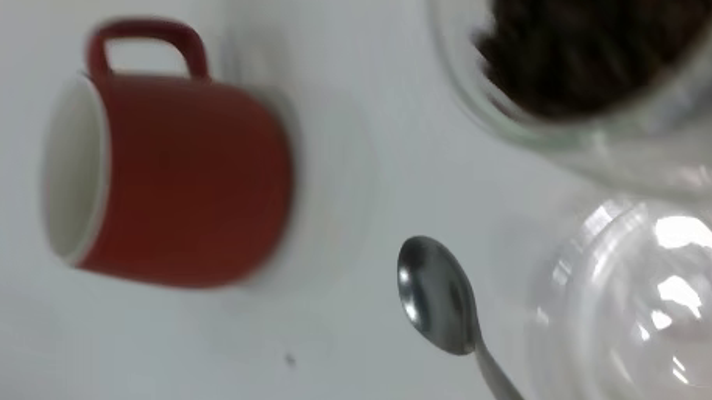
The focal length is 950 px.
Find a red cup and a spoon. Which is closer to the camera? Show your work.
Red cup: pixel (170, 175), depth ≈ 36.6 cm
Spoon: pixel (438, 296), depth ≈ 20.1 cm
Depths: 20.1 < 36.6
Closer to the camera: spoon
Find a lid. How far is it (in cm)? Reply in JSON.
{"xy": [655, 321], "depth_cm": 25.7}
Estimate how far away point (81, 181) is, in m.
0.413
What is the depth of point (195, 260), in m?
0.389
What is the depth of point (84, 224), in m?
0.402
